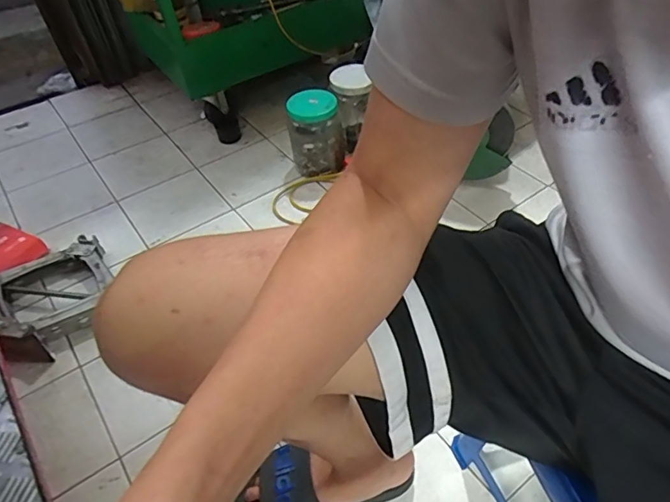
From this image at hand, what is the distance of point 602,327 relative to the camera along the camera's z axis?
1.197 feet

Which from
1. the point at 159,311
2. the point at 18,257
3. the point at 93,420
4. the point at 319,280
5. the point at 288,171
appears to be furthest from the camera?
the point at 288,171

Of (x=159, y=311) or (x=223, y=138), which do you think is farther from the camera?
(x=223, y=138)

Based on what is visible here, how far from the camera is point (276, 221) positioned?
45.32 inches

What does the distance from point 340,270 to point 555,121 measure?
0.150 metres

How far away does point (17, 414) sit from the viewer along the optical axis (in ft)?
2.121

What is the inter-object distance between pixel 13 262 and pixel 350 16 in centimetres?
104.7

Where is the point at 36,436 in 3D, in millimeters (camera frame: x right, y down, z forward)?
(-443, 277, 790)

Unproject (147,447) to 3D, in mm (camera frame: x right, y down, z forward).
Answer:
(-285, 300, 795)

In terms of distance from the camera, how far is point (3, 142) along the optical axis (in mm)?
1362

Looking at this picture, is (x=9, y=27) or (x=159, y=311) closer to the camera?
(x=159, y=311)

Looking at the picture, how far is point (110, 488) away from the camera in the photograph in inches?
29.29

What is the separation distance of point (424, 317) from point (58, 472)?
65.3 cm

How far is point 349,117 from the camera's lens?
3.983ft

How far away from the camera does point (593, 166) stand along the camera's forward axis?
240 mm

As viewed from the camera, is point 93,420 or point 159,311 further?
point 93,420

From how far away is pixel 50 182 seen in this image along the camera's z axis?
4.092 ft

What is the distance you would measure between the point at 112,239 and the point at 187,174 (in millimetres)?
241

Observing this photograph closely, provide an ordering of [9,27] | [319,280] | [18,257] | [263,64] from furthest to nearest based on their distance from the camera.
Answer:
[9,27] > [263,64] > [18,257] > [319,280]

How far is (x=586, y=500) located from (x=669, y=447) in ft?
0.518

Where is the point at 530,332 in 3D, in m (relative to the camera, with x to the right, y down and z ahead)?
(0.156, 0.065, 0.392)

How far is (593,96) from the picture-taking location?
22.6 centimetres

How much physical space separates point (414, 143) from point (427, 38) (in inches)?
2.45
